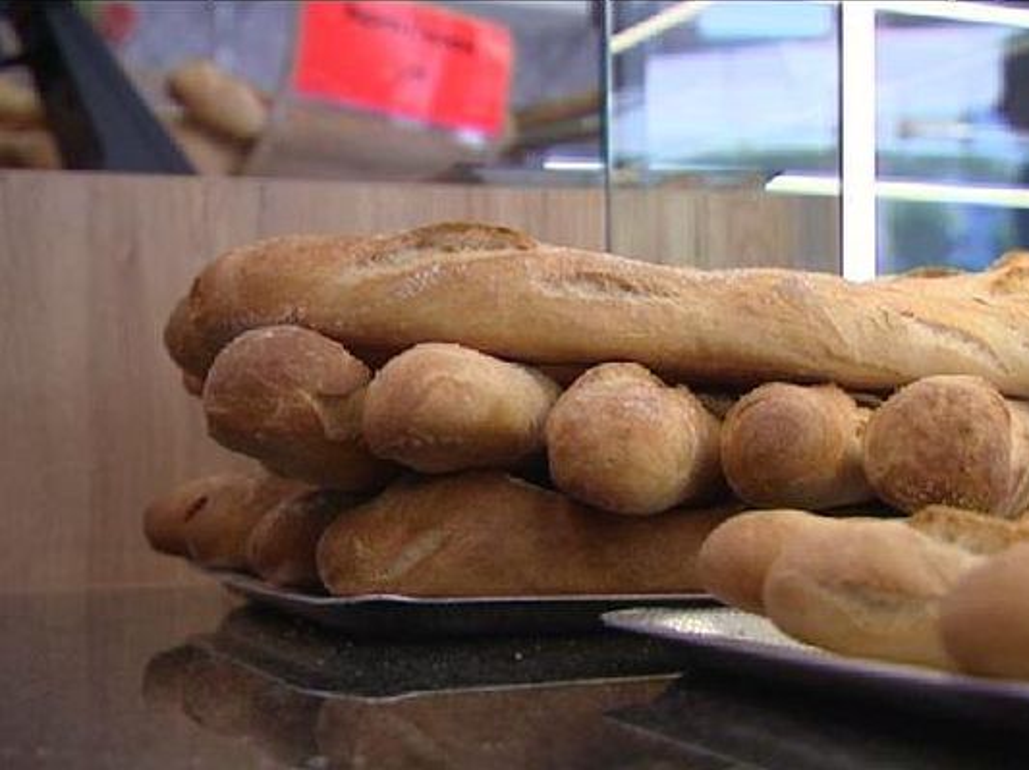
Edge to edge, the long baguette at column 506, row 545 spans 0.05 m.
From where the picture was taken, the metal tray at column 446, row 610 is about 1.20 m away.
